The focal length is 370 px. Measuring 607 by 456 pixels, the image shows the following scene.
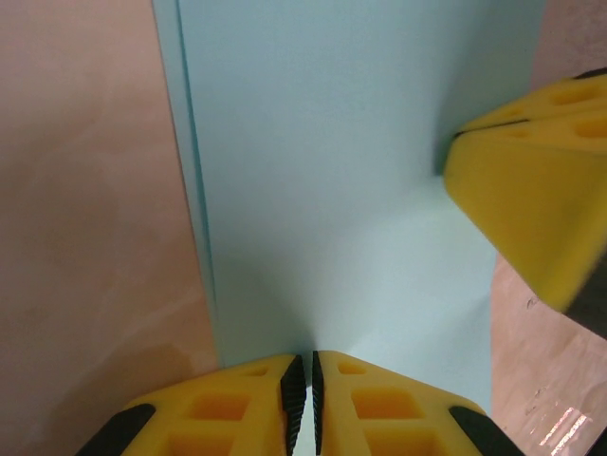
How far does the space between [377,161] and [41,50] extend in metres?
0.058

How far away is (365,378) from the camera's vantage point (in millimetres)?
73

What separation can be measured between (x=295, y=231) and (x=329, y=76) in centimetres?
2.8

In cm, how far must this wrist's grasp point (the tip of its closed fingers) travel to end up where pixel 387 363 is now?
2.5

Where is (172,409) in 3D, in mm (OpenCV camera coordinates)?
(-21, 30, 62)

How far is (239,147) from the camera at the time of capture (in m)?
0.060

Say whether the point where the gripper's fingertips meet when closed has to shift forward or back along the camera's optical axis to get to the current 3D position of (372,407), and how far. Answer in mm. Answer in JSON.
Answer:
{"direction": "back", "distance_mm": 22}

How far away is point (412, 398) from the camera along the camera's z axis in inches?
2.62

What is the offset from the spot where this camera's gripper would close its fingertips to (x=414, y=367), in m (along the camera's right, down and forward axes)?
(0.034, 0.006, 0.016)

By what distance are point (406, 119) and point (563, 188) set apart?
3.1 centimetres

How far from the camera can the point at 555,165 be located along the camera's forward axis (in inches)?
2.54

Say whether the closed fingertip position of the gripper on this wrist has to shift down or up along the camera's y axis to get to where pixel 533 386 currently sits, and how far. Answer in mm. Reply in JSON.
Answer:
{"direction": "down", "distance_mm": 40}

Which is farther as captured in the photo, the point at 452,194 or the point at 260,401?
the point at 452,194

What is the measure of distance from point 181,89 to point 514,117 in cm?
7.0

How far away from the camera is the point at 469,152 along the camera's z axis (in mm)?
82

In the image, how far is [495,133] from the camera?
78 millimetres

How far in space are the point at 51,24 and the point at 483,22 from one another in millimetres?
83

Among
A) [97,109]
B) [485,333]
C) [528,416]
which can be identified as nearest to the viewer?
[97,109]

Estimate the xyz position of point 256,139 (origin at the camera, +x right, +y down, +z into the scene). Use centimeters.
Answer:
(-0.7, -1.5, 6.1)

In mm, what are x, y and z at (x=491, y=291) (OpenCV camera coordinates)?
(65, 20, 124)

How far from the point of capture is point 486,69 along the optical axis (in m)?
0.087

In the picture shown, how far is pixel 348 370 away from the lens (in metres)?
0.081

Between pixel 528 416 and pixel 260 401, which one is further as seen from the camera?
pixel 528 416

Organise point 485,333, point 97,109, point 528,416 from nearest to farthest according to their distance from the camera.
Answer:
point 97,109 < point 485,333 < point 528,416

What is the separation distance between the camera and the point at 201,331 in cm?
6.7

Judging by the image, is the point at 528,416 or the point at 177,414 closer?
the point at 177,414
